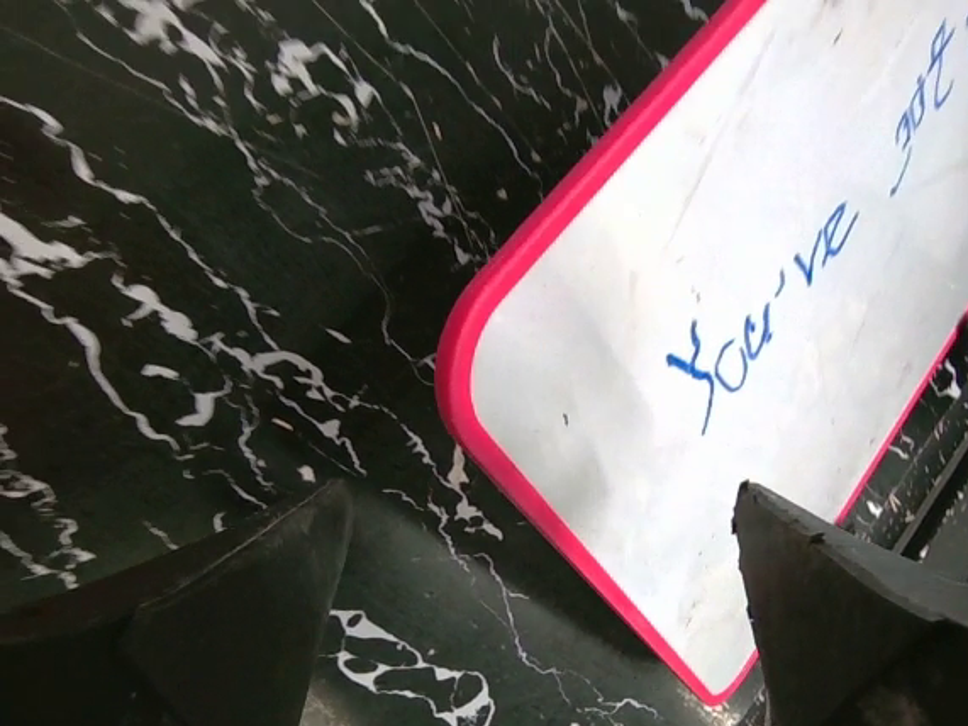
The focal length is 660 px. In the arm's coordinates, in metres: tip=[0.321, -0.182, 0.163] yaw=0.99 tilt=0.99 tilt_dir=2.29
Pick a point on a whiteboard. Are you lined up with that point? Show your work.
Whiteboard: at (733, 301)
Spot straight below the gripper: (518, 496)
Offset right in the picture: about 0.072 m
Offset up in the picture: about 0.058 m
Picture right, in the arm's axes = (cos(yaw), sin(yaw)) = (cos(0.99), sin(0.99)) = (0.549, 0.836)
Picture up, in the arm's axes = (-sin(yaw), cos(yaw)) = (-0.836, 0.549)
Move = offset right * picture right + offset up * picture up = 0.072 * (0.549, 0.836) + 0.058 * (-0.836, 0.549) = (-0.009, 0.092) m
Goal = tip + move = (0.321, -0.182) + (-0.009, 0.092) = (0.312, -0.090) m
Distance to move = sqrt((-0.009)^2 + 0.092^2) = 0.092 m
Lined up (within 0.02 m)? 0.092 >= 0.02, so no
